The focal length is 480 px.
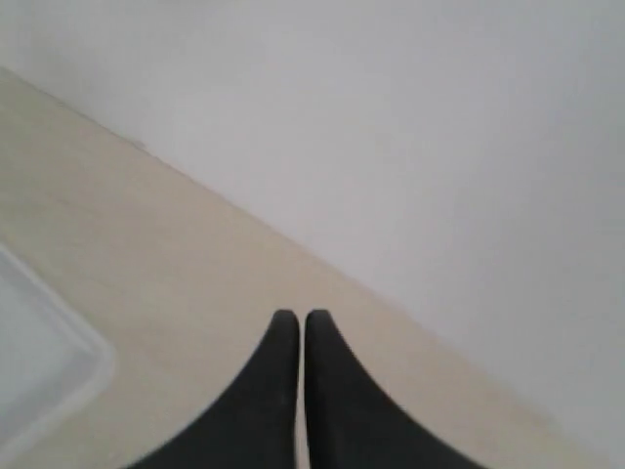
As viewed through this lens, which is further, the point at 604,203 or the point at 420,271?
the point at 420,271

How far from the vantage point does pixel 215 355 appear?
0.458 metres

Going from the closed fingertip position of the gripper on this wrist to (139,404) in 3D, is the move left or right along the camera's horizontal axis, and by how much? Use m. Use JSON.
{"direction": "left", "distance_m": 0.137}

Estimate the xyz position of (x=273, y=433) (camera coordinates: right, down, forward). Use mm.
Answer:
(-5, 30, 67)

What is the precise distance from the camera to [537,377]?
63.9 centimetres

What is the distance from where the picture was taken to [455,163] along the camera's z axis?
52.7 cm

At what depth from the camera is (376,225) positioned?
590 mm

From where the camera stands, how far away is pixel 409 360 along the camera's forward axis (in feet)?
1.998

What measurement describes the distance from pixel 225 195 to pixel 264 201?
54 mm

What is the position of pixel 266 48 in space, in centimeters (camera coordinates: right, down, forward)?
(-4.9, -17.9, 52.2)

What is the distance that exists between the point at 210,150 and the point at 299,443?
53.2 centimetres

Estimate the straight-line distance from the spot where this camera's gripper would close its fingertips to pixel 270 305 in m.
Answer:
0.430

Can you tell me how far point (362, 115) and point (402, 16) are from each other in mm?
107

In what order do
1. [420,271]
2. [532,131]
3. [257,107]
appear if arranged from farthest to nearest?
[420,271], [257,107], [532,131]

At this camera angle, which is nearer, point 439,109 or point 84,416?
point 84,416

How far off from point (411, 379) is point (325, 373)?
0.543 m

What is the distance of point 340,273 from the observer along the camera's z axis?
0.639 m

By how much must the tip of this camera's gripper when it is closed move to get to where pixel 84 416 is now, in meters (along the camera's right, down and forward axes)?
(-0.167, 0.118, 0.240)

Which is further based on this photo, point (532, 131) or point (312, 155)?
point (312, 155)

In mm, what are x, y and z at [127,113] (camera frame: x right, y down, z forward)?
(-230, -126, 606)

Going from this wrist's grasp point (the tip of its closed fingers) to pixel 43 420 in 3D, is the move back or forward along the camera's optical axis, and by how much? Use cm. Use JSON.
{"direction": "forward", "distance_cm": 22.0}

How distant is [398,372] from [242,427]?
1.802ft

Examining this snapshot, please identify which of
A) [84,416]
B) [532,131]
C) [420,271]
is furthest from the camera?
[420,271]

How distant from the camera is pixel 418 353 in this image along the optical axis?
2.060 ft

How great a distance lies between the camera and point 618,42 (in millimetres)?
429

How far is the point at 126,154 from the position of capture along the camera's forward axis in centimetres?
59.9

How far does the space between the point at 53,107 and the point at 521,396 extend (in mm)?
715
